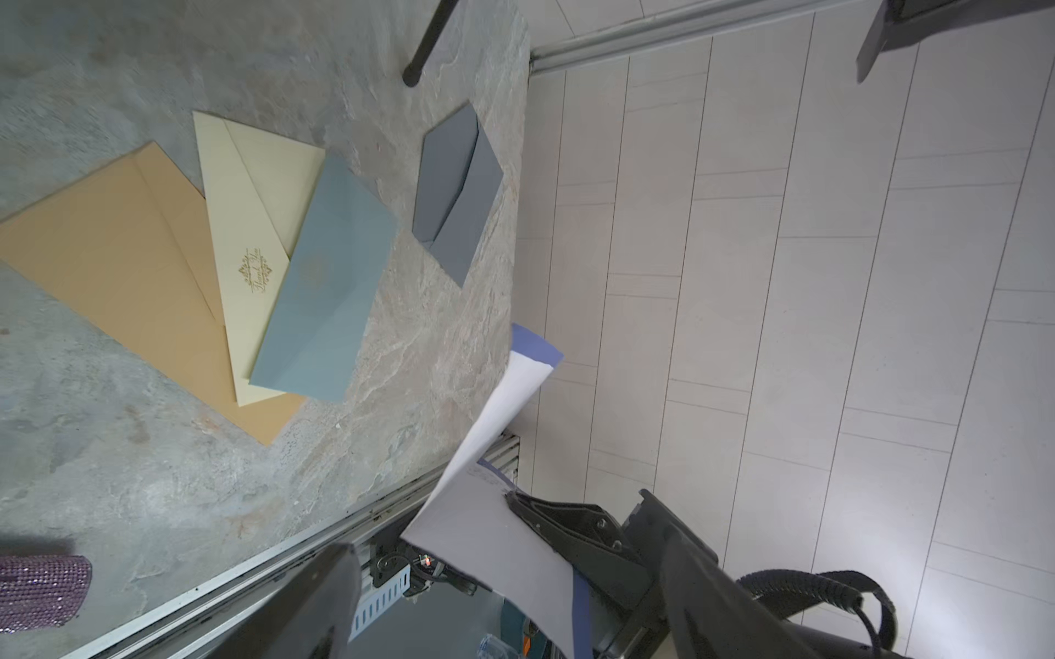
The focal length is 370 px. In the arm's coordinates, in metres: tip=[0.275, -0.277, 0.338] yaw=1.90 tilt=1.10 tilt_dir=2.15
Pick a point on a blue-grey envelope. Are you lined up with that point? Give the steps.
Blue-grey envelope: at (326, 286)
Going straight down, the gripper lands at: (80, 373)
Offset right in the picture ≈ 0.179 m
Offset up in the picture ≈ 0.038 m
Picture right, in the arm's axes = (cos(yaw), sin(yaw)) = (cos(1.90), sin(1.90)) = (-0.323, 0.946)
Picture up, in the arm's axes = (-sin(yaw), cos(yaw)) = (-0.946, -0.323)
Move = offset right · picture right + offset up · picture up = 0.179 · (-0.323, 0.946) + 0.038 · (-0.946, -0.323) = (-0.094, 0.157) m
Goal = tip + move = (0.275, -0.277) + (-0.094, 0.157) = (0.181, -0.120) m
Length of the move = √((-0.094)² + 0.157²) = 0.183 m
Lined up (within 0.02 m)? 0.183 ≥ 0.02, so no
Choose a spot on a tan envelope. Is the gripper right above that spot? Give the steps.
Tan envelope: at (114, 245)
Going straight down, the gripper lands at: (80, 373)
Offset right in the picture ≈ 0.031 m
Offset up in the picture ≈ 0.077 m
Picture right, in the arm's axes = (cos(yaw), sin(yaw)) = (cos(1.90), sin(1.90)) = (-0.323, 0.946)
Picture up, in the arm's axes = (-sin(yaw), cos(yaw)) = (-0.946, -0.323)
Move = offset right · picture right + offset up · picture up = 0.031 · (-0.323, 0.946) + 0.077 · (-0.946, -0.323) = (-0.083, 0.004) m
Goal = tip + move = (0.275, -0.277) + (-0.083, 0.004) = (0.192, -0.273) m
Length of the move = √((-0.083)² + 0.004²) = 0.083 m
Lined up (within 0.02 m)? 0.083 ≥ 0.02, so no
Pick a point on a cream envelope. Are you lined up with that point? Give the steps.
Cream envelope: at (245, 188)
Going straight down, the gripper lands at: (80, 373)
Offset right in the picture ≈ 0.116 m
Offset up in the picture ≈ 0.120 m
Picture right, in the arm's axes = (cos(yaw), sin(yaw)) = (cos(1.90), sin(1.90)) = (-0.323, 0.946)
Picture up, in the arm's axes = (-sin(yaw), cos(yaw)) = (-0.946, -0.323)
Move = offset right · picture right + offset up · picture up = 0.116 · (-0.323, 0.946) + 0.120 · (-0.946, -0.323) = (-0.151, 0.071) m
Goal = tip + move = (0.275, -0.277) + (-0.151, 0.071) = (0.124, -0.206) m
Length of the move = √((-0.151)² + 0.071²) = 0.167 m
Lined up (within 0.02 m)? 0.167 ≥ 0.02, so no
